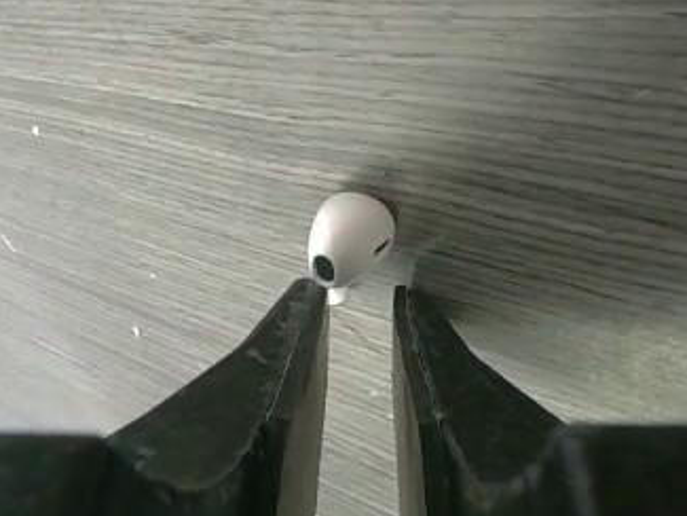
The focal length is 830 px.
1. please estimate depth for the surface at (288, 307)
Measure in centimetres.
12.8
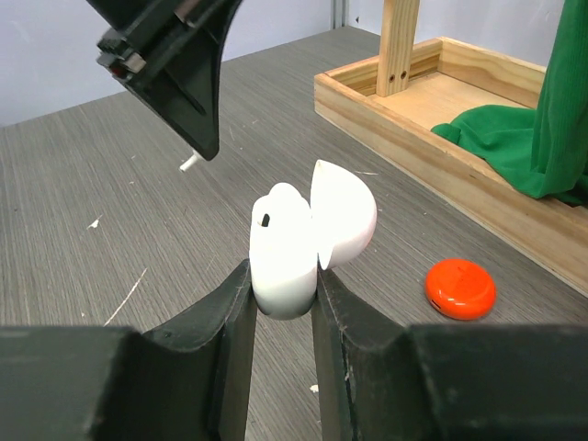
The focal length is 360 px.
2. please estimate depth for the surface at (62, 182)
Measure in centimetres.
42.6
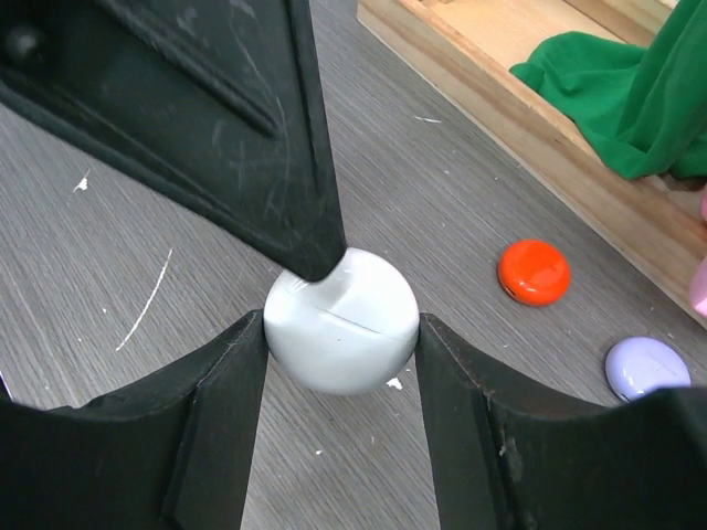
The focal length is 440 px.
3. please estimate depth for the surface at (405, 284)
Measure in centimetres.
13.4
